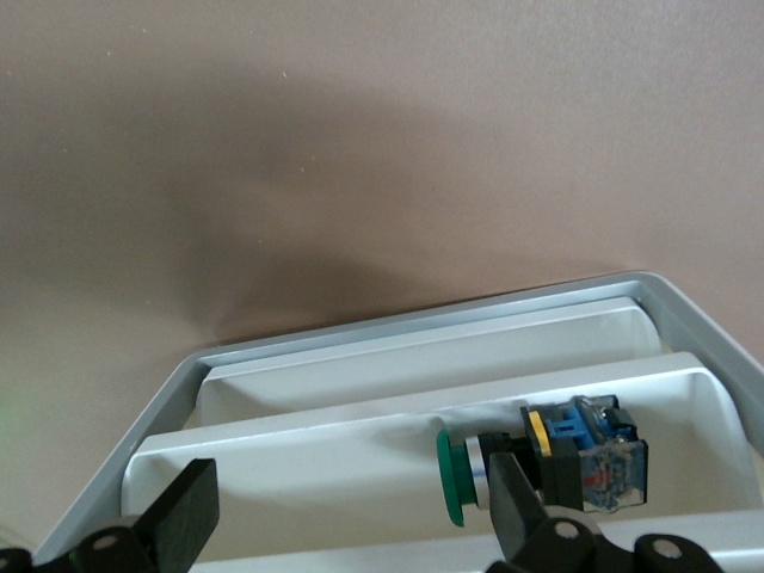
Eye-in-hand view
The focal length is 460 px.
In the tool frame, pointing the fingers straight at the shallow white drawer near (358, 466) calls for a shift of 0.002 m to the left and 0.020 m down.
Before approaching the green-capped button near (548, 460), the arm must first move 0.069 m to the right and 0.001 m up.
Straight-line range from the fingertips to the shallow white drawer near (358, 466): 0.047 m.
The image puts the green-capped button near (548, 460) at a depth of 0.167 m.
